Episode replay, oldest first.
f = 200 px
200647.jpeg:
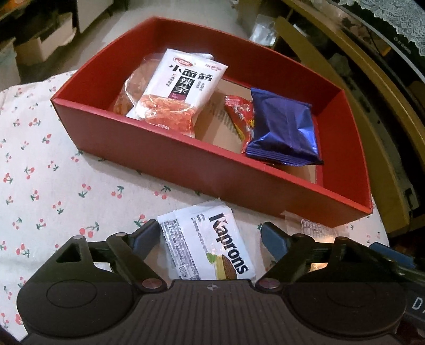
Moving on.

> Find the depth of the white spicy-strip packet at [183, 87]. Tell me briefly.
0.161 m.
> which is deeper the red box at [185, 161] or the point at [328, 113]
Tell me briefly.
The point at [328, 113] is the more distant one.
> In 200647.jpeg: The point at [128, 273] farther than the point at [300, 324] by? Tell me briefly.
It's 0.026 m farther away.
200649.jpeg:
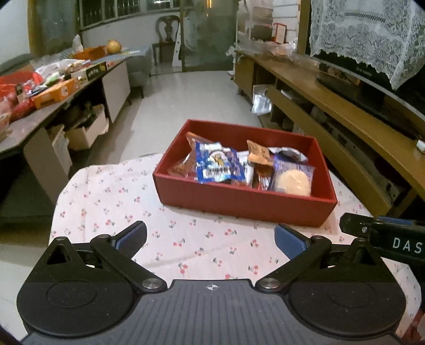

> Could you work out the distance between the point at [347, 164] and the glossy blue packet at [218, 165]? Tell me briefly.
My estimate is 0.327 m.
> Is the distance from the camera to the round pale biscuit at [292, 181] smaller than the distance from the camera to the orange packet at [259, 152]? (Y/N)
Y.
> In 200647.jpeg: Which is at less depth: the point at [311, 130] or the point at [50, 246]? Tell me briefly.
The point at [50, 246] is nearer the lens.
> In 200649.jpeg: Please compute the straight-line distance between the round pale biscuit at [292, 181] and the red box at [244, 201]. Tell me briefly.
Best guess: 0.081 m.
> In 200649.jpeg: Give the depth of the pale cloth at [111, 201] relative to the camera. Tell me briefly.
That's 0.333 m.
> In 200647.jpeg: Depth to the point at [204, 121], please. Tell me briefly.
Depth: 0.211 m.
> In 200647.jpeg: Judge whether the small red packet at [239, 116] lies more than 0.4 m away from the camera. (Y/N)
N.
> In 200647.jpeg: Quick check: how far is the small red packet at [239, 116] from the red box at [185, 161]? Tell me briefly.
The distance is about 0.099 m.
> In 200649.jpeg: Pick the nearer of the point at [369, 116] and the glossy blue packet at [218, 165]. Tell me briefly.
It looks like the glossy blue packet at [218, 165] is nearer.
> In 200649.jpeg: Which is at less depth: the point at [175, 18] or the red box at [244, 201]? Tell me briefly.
the red box at [244, 201]
